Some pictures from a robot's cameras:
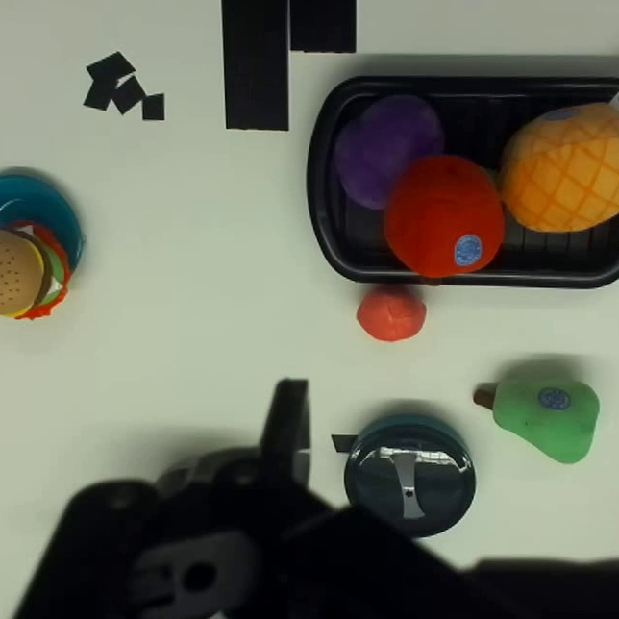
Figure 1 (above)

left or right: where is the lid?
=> right
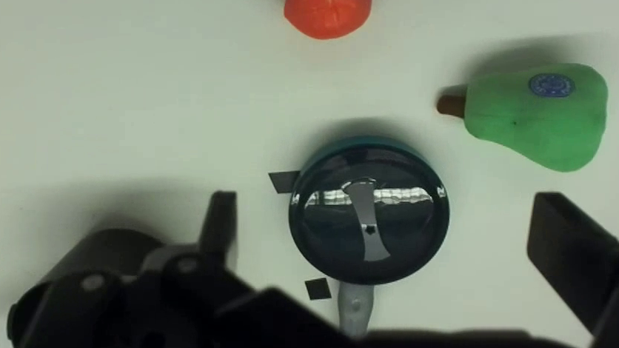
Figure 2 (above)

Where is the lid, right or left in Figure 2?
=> right
